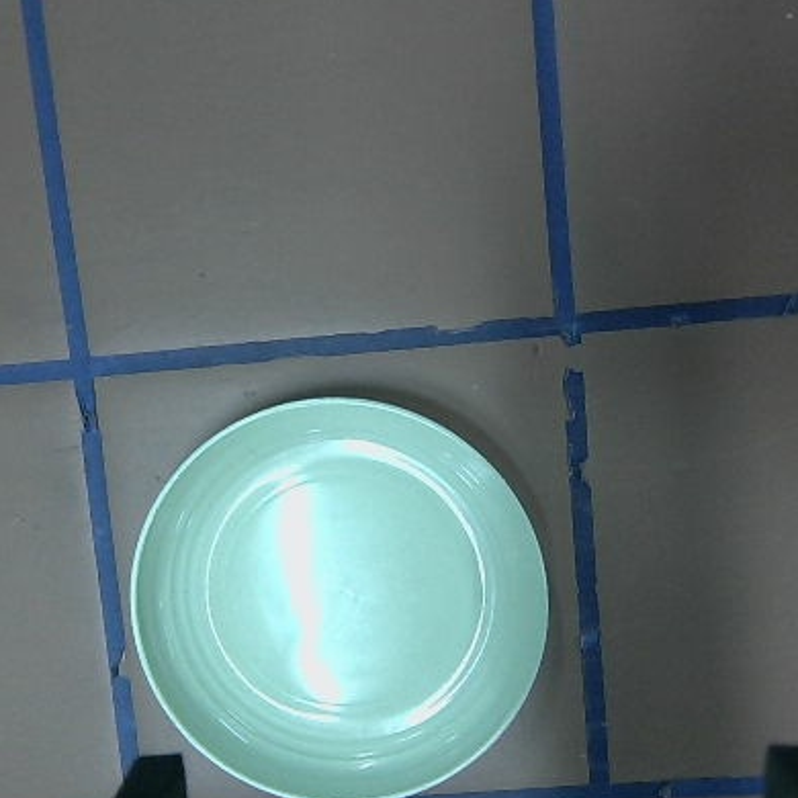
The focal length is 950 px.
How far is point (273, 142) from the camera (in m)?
0.46
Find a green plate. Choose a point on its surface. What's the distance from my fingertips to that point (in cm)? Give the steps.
Where the fingertips would meet: pixel (467, 772), depth ~ 16.0 cm
Green plate: pixel (340, 594), depth ~ 47.9 cm
Ahead = object depth - fingertip depth = 47.9 - 16.0 = 31.9 cm
Right of the fingertips ~ -4.1 cm
Down from the fingertips ~ 2.6 cm
Total distance = sqrt(ahead**2 + right**2 + down**2) = sqrt(31.9**2 + (-4.1)**2 + 2.6**2) = 32.3 cm
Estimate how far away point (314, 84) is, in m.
0.45
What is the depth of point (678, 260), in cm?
45.4
